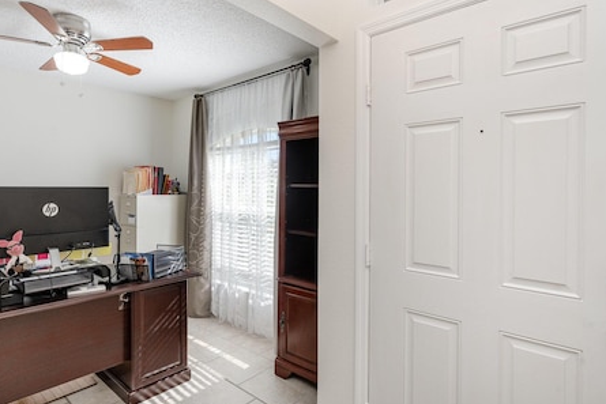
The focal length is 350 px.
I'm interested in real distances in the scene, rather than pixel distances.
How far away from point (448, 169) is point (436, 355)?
2.48ft

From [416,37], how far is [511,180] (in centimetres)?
70

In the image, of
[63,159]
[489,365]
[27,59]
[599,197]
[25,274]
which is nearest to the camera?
[599,197]

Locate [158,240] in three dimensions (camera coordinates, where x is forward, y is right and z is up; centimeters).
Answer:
(382, -163, -41)

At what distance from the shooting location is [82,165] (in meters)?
3.66

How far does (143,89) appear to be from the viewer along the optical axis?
12.6ft

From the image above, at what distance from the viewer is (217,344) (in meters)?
3.16

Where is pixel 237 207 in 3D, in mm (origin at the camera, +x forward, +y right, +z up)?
(3549, -688, -43)

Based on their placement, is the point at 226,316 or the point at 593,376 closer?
the point at 593,376

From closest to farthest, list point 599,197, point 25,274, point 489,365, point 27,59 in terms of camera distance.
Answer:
point 599,197
point 489,365
point 25,274
point 27,59

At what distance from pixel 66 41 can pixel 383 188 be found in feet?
6.89

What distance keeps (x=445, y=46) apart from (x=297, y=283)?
1.75 meters

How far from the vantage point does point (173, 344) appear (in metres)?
2.48

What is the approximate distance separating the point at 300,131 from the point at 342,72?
30.3 inches

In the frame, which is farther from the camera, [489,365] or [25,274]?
[25,274]

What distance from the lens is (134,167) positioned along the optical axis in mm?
3800

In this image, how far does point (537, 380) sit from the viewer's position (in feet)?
4.28

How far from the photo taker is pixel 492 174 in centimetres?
134

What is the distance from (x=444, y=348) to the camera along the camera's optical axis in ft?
4.85

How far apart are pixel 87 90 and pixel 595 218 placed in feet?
14.2

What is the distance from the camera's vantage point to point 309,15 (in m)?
1.55

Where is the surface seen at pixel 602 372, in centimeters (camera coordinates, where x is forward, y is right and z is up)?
(120, 93, -52)
